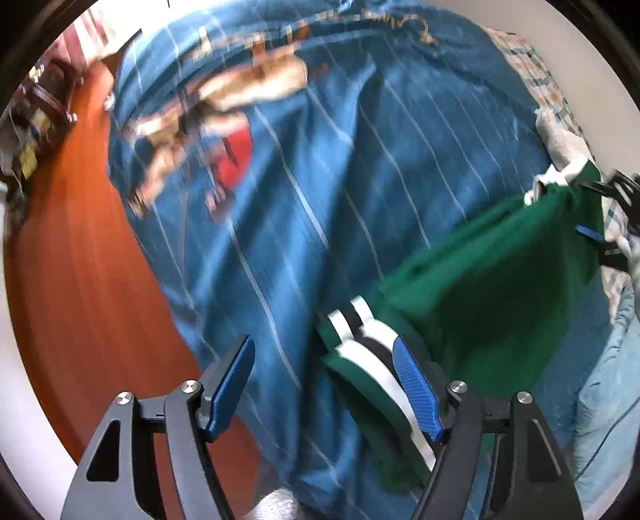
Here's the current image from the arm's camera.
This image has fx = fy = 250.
Of the spot at (390, 103) and the spot at (309, 281), which one is farther from the camera? Format: JSON
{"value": "spot at (390, 103)"}
Tell me the distance between the camera and the blue striped bed cover at (320, 200). Use cm. Format: JSON
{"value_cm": 18.8}
What is the Euclidean distance between the blue striped bed cover at (320, 200) and the spot at (209, 233)? Use cm. Format: JSON
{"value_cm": 9.3}
Please report the distance between the lens and the spot at (339, 122). Use cm. Format: JSON
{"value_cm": 20.0}
How far into the scene is the spot at (423, 126), counting from the camera? Use cm. Format: JSON
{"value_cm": 22.8}
Compared with the spot at (209, 233), is the spot at (389, 123) farther from the camera? Format: JSON
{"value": true}
Looking at this photo, what's the depth of the spot at (282, 319)? Use cm. Format: JSON
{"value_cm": 17.4}
